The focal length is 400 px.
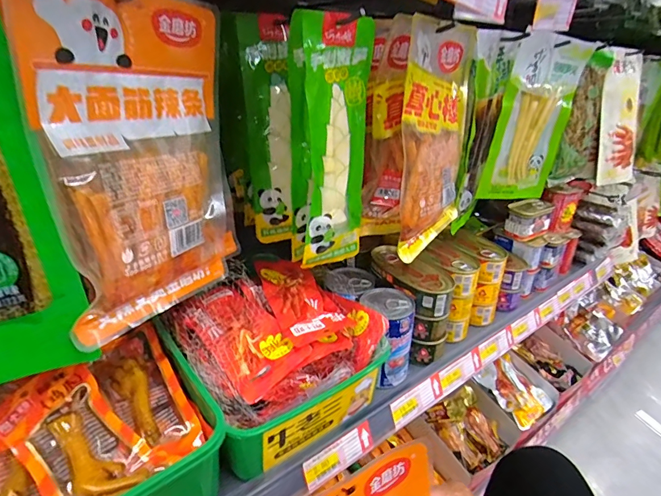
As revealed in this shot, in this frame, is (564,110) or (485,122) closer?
(485,122)

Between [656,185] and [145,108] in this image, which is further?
[656,185]

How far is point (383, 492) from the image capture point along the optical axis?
32.3cm

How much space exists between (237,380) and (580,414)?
3.491ft

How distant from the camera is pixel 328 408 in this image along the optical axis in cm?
43.3

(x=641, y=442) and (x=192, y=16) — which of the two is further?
(x=641, y=442)

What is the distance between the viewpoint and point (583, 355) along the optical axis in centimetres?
105.1

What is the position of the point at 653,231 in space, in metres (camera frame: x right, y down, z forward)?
(1.303, -0.067, 1.488)

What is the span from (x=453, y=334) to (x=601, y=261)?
49.7 cm

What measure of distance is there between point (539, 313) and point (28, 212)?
0.748 metres

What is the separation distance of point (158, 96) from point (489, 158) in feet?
1.595

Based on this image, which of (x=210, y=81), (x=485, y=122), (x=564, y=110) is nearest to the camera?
(x=210, y=81)

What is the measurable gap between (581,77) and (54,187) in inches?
29.05

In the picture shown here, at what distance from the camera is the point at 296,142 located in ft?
1.418

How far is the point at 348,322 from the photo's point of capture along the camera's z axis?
0.465m

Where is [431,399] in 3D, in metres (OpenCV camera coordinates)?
(0.144, 0.214, 0.556)

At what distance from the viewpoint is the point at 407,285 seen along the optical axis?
539mm

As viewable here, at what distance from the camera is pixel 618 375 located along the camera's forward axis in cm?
122.2

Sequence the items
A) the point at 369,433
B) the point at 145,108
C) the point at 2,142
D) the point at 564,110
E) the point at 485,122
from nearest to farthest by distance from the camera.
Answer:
the point at 2,142 < the point at 145,108 < the point at 369,433 < the point at 485,122 < the point at 564,110

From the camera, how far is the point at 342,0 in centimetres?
61.0

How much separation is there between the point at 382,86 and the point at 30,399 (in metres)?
0.448

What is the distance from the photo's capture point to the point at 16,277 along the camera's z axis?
12.05 inches

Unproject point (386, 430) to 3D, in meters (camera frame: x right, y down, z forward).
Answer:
(0.074, 0.234, 0.512)
